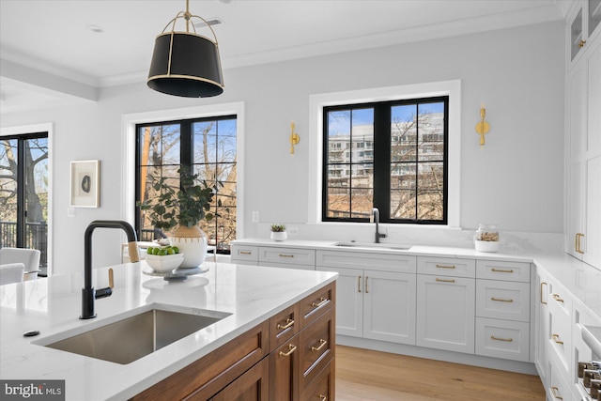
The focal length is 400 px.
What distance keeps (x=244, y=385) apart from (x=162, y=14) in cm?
318

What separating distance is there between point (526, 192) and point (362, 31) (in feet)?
6.64

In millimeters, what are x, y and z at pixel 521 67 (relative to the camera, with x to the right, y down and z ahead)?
(1855, -1118, 3318)

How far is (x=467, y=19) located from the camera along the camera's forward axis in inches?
134

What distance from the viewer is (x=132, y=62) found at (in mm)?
4570

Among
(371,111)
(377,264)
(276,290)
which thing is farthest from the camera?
(371,111)

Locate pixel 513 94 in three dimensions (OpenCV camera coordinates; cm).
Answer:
(180, -90, 334)

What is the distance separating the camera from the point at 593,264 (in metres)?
2.45

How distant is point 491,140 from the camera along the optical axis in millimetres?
3402

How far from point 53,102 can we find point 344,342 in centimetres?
517

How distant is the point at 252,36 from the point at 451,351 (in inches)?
130

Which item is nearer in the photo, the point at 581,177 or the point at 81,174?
the point at 581,177

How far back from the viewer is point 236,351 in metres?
1.21

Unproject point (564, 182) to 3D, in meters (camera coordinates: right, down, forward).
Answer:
(2.13, -0.14, 3.18)

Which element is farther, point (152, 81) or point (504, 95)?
point (504, 95)

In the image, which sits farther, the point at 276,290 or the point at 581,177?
the point at 581,177

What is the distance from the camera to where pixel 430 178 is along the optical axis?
12.3 ft

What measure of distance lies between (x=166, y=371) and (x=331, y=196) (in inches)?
131

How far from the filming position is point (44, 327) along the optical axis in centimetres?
118

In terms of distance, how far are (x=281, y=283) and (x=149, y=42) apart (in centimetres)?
324

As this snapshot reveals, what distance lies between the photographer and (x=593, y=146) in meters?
2.48

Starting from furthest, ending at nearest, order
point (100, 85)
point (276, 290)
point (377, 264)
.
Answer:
1. point (100, 85)
2. point (377, 264)
3. point (276, 290)

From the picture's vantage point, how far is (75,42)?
4000 mm
